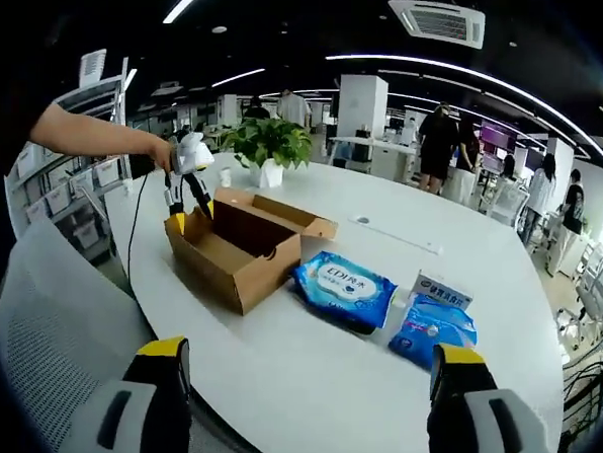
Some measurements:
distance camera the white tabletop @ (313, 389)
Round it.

The depth is 0.22 m.

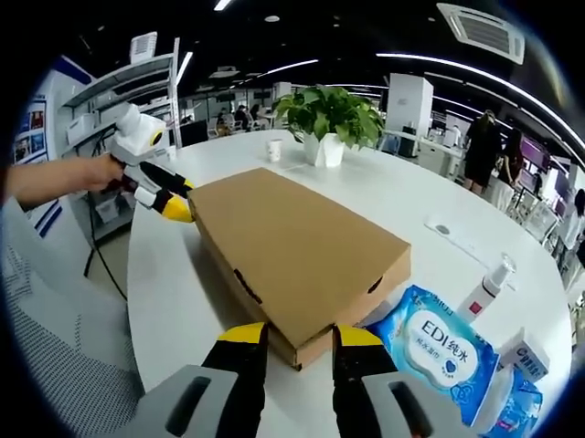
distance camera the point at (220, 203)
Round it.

The depth is 0.22 m.

